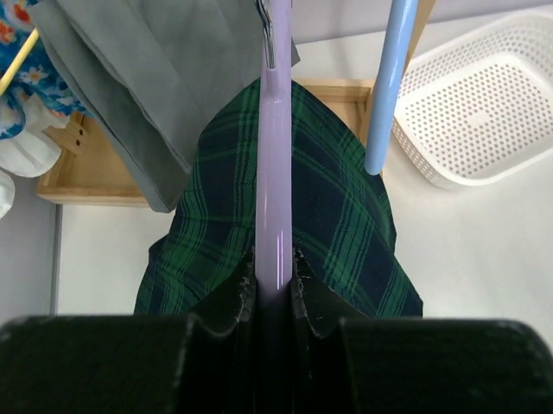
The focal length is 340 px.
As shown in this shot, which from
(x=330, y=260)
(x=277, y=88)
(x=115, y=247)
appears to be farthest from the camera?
(x=115, y=247)

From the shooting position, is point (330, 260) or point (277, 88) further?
point (330, 260)

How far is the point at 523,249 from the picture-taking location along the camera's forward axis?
530mm

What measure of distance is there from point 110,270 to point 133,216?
9.7 cm

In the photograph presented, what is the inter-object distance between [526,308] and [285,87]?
1.875ft

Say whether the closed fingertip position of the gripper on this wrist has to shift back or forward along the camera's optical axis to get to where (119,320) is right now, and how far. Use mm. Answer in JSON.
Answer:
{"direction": "back", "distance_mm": 115}

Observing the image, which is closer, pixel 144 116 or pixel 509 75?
pixel 144 116

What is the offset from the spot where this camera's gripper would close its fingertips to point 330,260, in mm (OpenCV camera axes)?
(34, 14, 44)

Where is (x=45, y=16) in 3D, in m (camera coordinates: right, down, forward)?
(-0.153, -0.127, 0.226)

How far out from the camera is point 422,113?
607 millimetres

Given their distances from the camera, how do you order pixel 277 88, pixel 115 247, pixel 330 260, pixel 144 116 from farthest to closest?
pixel 115 247 → pixel 144 116 → pixel 330 260 → pixel 277 88

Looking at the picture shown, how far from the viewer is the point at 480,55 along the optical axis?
2.030 feet

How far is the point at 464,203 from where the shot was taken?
21.92 inches

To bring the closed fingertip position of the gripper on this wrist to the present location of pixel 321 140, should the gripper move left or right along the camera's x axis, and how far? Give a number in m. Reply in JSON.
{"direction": "right", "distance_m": 0.032}

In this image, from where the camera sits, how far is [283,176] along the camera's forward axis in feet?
0.38

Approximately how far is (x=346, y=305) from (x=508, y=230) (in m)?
0.59

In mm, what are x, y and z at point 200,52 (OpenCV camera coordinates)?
(-64, -135, 295)

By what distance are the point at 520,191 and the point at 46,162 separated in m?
0.72

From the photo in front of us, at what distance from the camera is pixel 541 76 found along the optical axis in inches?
24.15

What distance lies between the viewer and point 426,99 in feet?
2.02

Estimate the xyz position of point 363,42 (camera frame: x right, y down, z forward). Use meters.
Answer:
(0.177, -0.326, 0.669)

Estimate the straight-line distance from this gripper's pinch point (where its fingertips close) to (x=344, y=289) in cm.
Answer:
7.0

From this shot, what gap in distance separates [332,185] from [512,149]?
0.54m

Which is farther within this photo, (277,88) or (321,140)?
(321,140)

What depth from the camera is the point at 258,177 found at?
0.12m

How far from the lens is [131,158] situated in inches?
11.90

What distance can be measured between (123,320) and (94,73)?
10.82 inches
